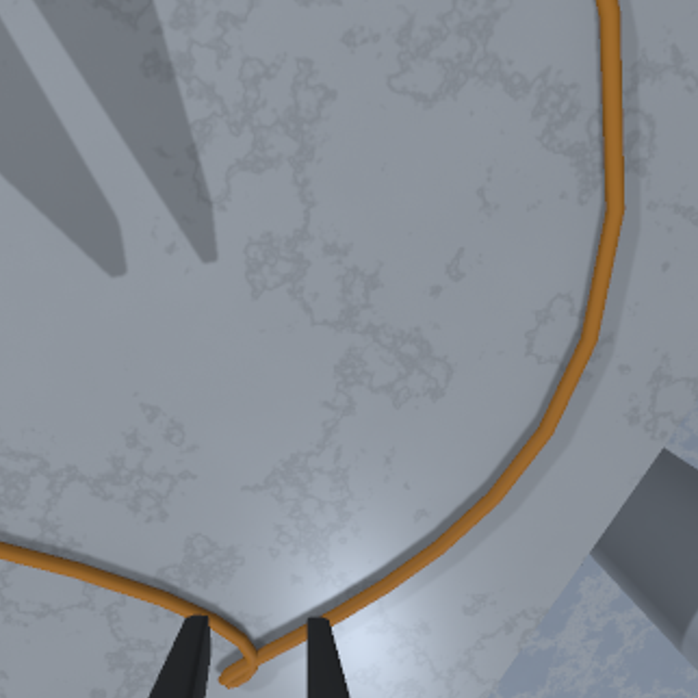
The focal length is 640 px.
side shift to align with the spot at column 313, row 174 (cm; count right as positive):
1.2
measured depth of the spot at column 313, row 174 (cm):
17.9
